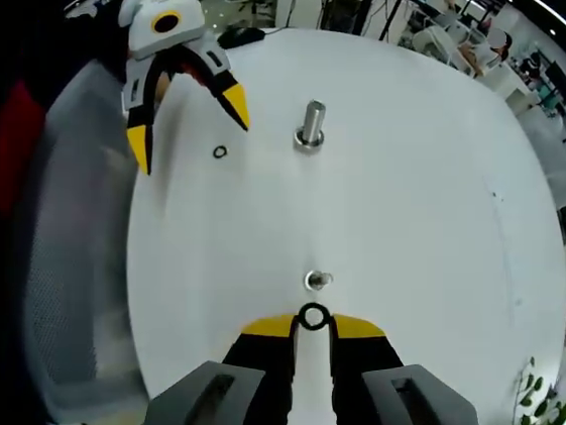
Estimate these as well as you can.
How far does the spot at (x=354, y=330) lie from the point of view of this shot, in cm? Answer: Approximately 8.2 centimeters
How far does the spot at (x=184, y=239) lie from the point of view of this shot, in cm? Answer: Approximately 21.4 centimeters
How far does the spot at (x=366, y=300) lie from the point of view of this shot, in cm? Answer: Approximately 19.7 centimeters
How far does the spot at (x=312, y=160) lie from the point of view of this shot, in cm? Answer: Approximately 25.1 centimeters
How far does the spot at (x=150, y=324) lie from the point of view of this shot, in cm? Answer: Approximately 18.0 centimeters
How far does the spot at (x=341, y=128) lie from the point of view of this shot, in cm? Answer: Approximately 27.1 centimeters
